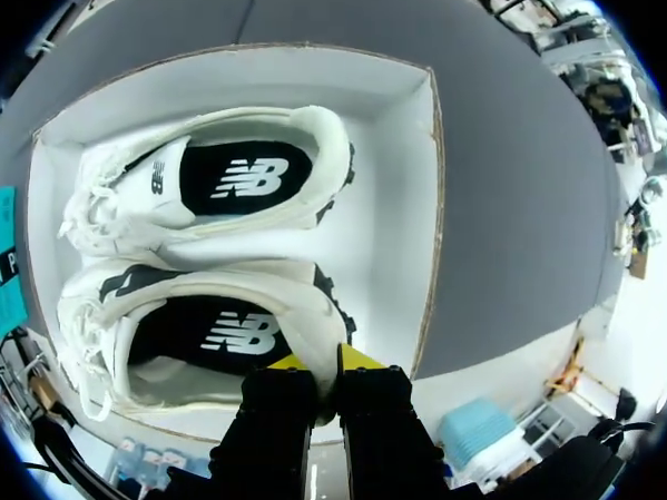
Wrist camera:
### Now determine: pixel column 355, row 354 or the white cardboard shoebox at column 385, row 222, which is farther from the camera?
The white cardboard shoebox at column 385, row 222

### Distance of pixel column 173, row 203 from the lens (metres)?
Roughly 0.104m

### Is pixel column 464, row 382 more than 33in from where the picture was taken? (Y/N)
Y

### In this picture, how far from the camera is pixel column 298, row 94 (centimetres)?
Roughly 15.9cm

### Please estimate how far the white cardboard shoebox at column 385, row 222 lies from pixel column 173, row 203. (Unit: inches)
Roughly 6.4in

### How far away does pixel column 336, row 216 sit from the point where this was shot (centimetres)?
Roughly 21.9cm

